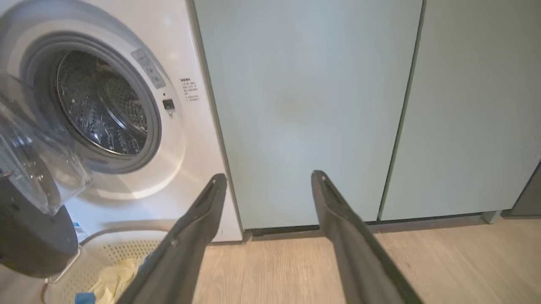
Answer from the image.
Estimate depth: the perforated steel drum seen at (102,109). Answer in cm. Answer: Roughly 50.7 centimetres from the viewpoint.
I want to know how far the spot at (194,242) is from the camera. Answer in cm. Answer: Around 7.7 centimetres.
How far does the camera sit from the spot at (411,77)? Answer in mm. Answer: It's roughly 427 millimetres from the lens.
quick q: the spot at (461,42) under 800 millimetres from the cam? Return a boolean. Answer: true
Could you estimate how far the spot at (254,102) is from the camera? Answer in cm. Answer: 44.9 centimetres from the camera.
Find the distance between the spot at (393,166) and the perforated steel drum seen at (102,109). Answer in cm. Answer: My estimate is 75.4 centimetres.
